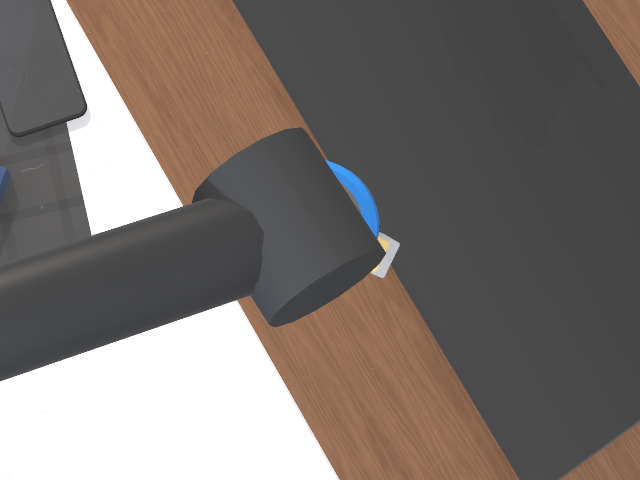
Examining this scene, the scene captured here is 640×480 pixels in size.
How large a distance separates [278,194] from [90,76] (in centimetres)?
64.2

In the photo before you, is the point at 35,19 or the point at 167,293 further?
the point at 35,19

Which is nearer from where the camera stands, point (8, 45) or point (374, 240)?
point (374, 240)

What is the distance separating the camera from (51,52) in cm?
142.4

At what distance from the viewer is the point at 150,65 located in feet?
7.030

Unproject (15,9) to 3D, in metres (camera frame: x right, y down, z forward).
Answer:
(-0.275, -0.208, 1.434)

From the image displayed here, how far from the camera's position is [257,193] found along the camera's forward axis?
82.6 centimetres

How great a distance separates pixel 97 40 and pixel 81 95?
0.756 metres

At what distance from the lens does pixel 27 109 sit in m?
1.409

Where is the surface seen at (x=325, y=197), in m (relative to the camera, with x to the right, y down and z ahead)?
(0.003, -0.022, 0.831)

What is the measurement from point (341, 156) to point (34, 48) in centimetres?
65.6

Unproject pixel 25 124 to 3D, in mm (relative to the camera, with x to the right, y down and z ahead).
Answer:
(-261, -102, 1406)

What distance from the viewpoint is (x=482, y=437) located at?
2018mm

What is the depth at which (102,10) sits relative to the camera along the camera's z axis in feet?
7.096

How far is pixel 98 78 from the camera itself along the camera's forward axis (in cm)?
142.8

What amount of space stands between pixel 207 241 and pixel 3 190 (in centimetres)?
61.8

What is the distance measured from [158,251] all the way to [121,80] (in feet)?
4.458

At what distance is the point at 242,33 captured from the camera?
2157 mm

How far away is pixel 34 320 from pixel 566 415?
3.012 feet

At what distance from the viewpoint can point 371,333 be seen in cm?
205.1
